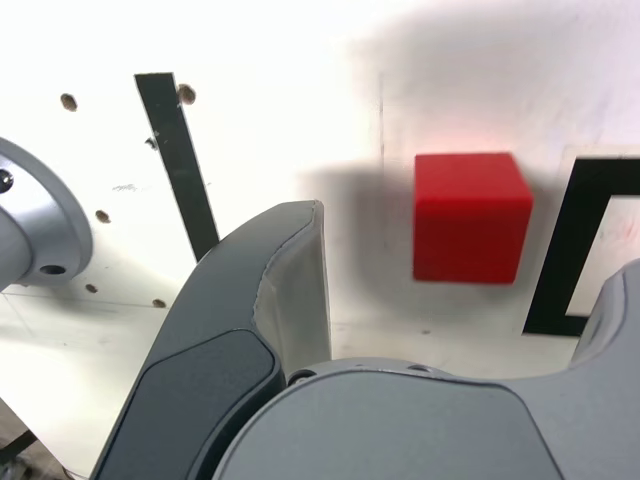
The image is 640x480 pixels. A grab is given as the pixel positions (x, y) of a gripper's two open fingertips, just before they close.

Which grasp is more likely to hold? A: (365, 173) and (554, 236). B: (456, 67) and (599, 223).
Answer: A

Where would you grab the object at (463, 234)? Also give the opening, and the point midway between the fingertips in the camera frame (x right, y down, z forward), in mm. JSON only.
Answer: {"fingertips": [[386, 209], [537, 206]], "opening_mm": 62, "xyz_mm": [62, -14, 169]}

